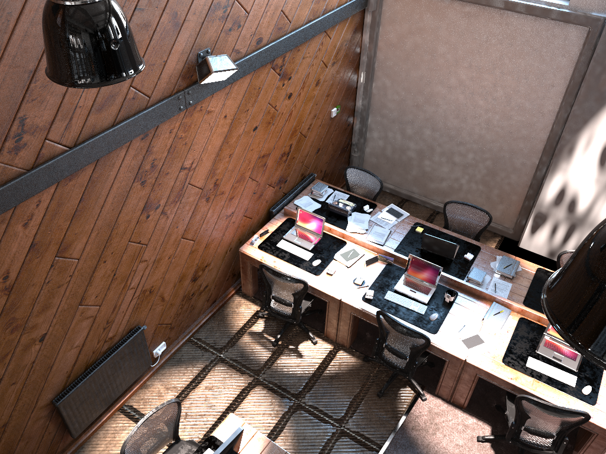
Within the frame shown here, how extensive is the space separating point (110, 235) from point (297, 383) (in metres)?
2.55

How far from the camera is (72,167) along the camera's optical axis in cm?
373

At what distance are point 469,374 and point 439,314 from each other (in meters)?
0.66

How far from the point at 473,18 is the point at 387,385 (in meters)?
4.35

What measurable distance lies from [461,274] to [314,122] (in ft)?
8.70

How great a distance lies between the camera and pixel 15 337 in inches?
155

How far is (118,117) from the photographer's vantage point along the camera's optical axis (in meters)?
3.98

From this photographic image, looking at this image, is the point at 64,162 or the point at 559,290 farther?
the point at 64,162

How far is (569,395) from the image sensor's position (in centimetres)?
475

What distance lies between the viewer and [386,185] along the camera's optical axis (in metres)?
8.24

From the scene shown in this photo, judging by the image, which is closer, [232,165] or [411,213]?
[232,165]

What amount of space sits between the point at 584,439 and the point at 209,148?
4455 mm

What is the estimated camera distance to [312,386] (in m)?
5.59

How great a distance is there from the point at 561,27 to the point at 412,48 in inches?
69.7

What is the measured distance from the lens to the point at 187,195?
16.6ft

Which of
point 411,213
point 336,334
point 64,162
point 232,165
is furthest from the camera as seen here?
point 411,213

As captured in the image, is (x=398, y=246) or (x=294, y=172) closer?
(x=398, y=246)

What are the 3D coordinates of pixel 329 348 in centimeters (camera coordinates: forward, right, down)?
(597, 30, 138)

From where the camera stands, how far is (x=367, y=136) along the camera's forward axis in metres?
7.99

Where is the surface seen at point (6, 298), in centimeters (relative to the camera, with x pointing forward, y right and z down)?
(373, -211, 51)

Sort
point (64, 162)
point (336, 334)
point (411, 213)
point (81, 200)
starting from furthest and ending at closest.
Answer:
point (411, 213)
point (336, 334)
point (81, 200)
point (64, 162)

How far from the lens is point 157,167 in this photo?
180 inches

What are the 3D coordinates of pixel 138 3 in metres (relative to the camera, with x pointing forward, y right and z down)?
(3.75, -1.18, -1.60)
